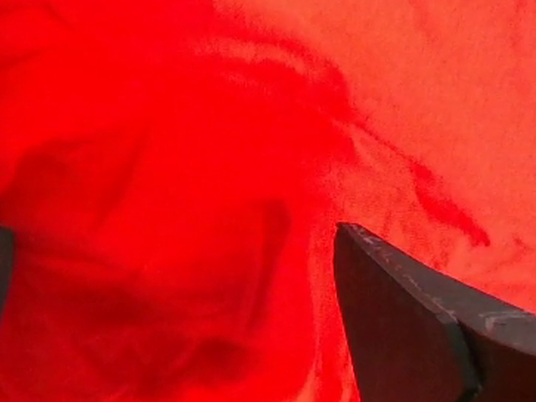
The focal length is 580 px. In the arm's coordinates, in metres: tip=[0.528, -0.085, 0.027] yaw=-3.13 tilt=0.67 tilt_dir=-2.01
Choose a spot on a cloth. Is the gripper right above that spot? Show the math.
Cloth: pixel (160, 71)
Going straight down, the gripper lands at: (160, 223)
Offset right in the picture ≈ 0.000 m
Offset up in the picture ≈ 0.041 m
Picture right, in the arm's axes = (cos(yaw), sin(yaw)) = (cos(-3.13), sin(-3.13)) = (-1.000, -0.012)
Picture up, in the arm's axes = (-sin(yaw), cos(yaw)) = (0.012, -1.000)
Move = offset right · picture right + offset up · picture up = 0.000 · (-1.000, -0.012) + 0.041 · (0.012, -1.000) = (0.000, -0.041) m
Target = tip + move = (0.528, -0.085) + (0.000, -0.041) = (0.528, -0.126) m
Distance to move = √(0.000² + (-0.041)²) = 0.041 m
Lined up (within 0.02 m)? 0.041 ≥ 0.02, so no
